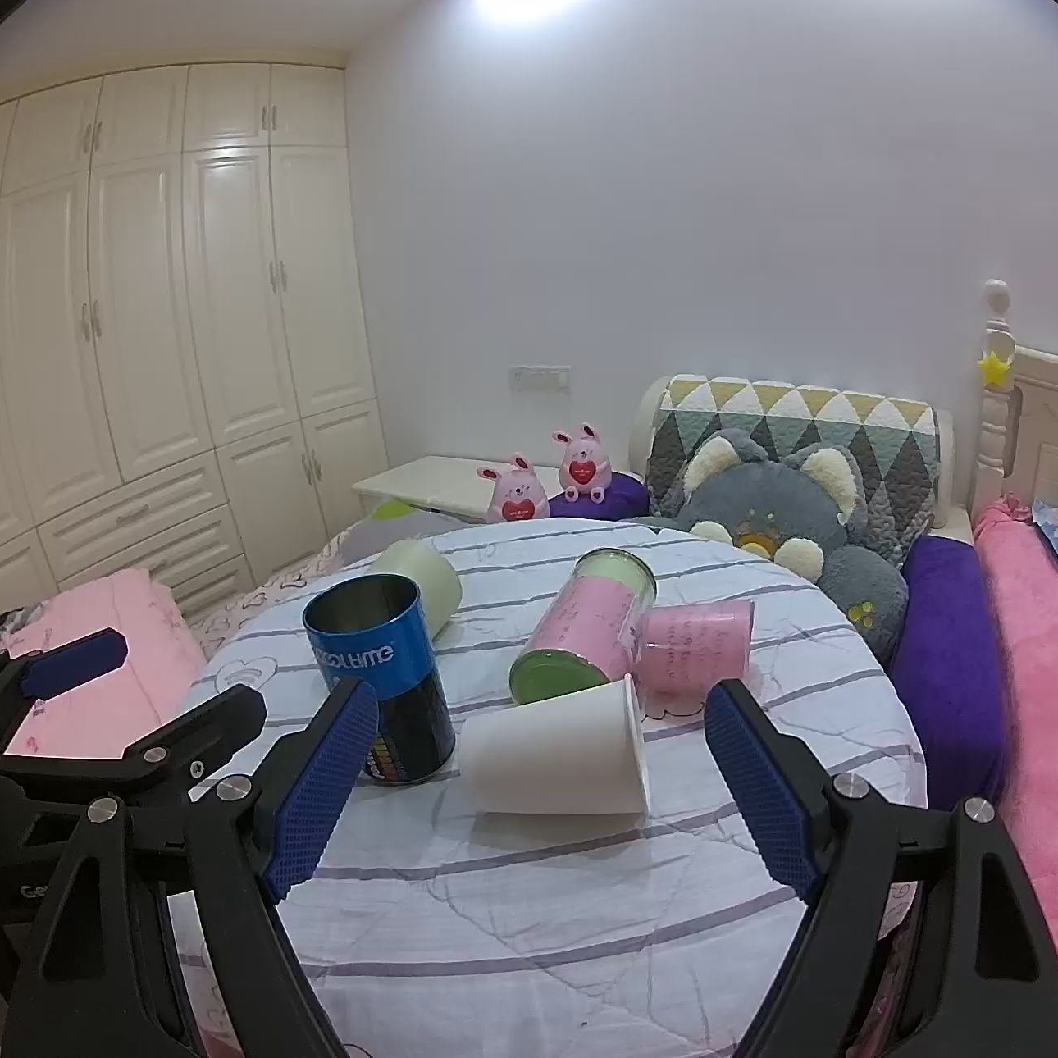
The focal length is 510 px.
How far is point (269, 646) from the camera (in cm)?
41.5
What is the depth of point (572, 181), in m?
1.176
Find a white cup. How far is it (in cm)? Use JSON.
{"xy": [561, 755], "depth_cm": 21.7}
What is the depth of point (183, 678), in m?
0.732
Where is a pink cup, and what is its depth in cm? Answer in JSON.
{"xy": [700, 649], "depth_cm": 29.4}
